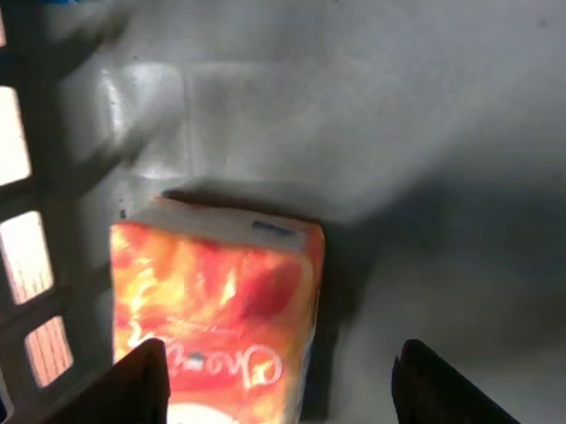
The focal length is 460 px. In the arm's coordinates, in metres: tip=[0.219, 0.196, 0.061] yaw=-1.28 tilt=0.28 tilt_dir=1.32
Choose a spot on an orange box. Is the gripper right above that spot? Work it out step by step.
Orange box: at (215, 266)
Going straight down, the gripper lands at: (292, 319)
Offset right in the picture ~ -0.019 m
Offset up in the picture ~ 0.012 m
Picture right, in the arm's axes = (cos(yaw), sin(yaw)) = (cos(-1.28), sin(-1.28)) = (0.287, -0.958)
Picture up, in the arm's axes = (-sin(yaw), cos(yaw)) = (0.958, 0.287)
Move = offset right * picture right + offset up * picture up = -0.019 * (0.287, -0.958) + 0.012 * (0.958, 0.287) = (0.006, 0.022) m
Goal = tip + move = (0.219, 0.196) + (0.006, 0.022) = (0.225, 0.218) m
Length of the move = sqrt(0.006**2 + 0.022**2) = 0.023 m
Lined up (within 0.02 m)? 0.023 >= 0.02, so no
